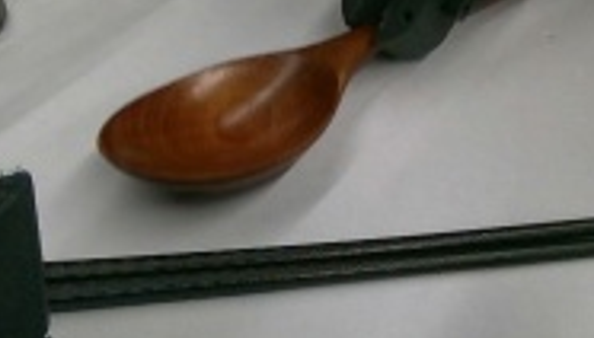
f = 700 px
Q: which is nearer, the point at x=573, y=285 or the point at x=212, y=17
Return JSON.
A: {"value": "point at x=573, y=285"}
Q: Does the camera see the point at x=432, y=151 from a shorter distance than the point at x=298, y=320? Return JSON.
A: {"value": false}
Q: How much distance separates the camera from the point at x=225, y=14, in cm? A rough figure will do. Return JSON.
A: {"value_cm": 22}
